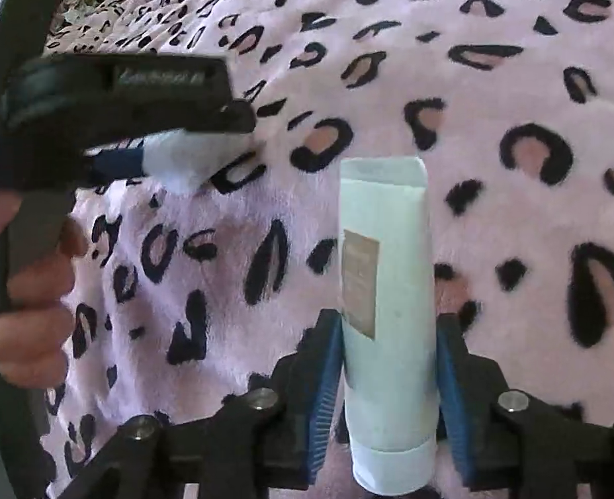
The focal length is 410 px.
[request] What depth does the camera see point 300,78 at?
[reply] 9.7 inches.
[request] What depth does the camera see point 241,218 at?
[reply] 8.1 inches.
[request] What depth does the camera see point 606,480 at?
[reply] 2.2 inches.
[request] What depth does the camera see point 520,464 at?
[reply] 2.4 inches.
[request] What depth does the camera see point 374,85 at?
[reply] 8.3 inches.
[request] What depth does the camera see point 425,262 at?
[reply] 3.9 inches.
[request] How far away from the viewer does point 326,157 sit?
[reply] 7.8 inches.
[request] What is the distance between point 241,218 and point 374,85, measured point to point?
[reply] 4.0 inches.
